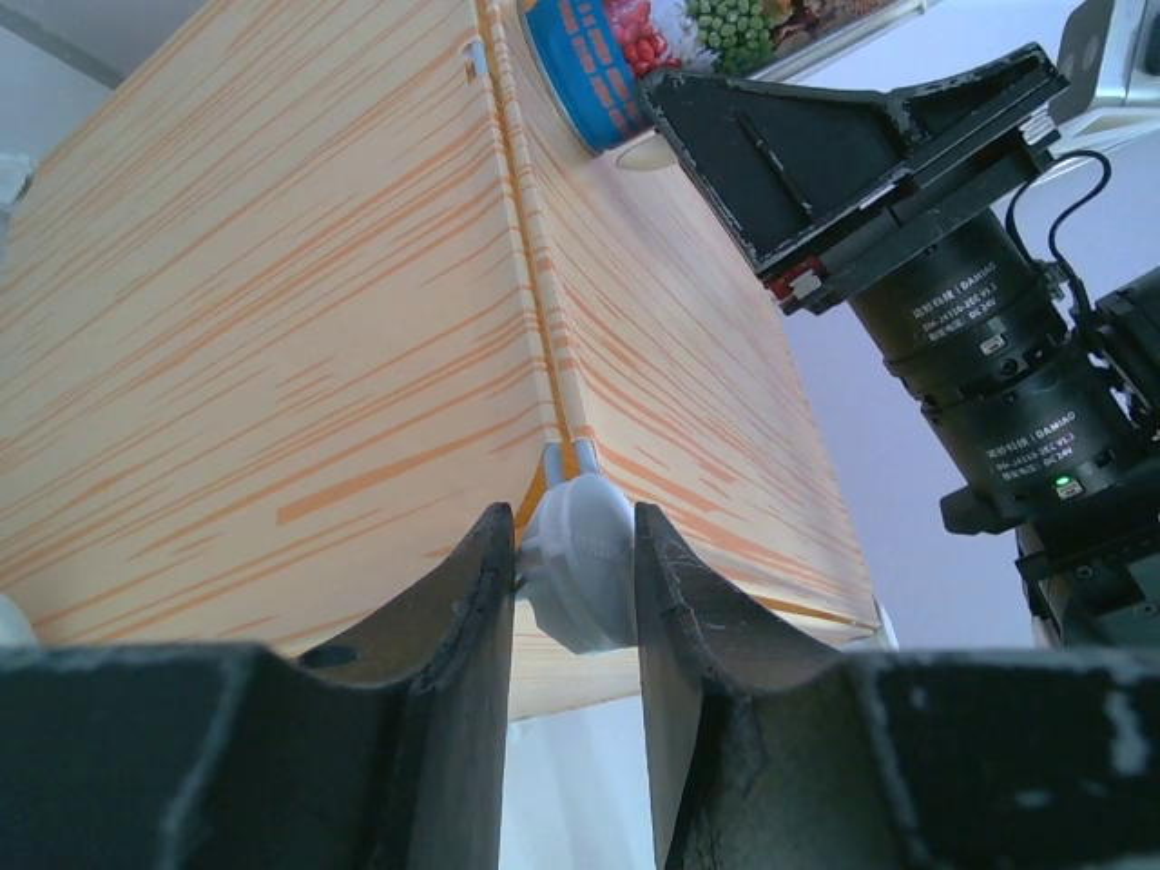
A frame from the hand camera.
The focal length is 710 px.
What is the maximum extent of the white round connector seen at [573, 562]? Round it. 3 cm.
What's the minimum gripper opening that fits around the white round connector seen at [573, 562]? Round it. 2 cm.
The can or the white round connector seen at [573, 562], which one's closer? The white round connector.
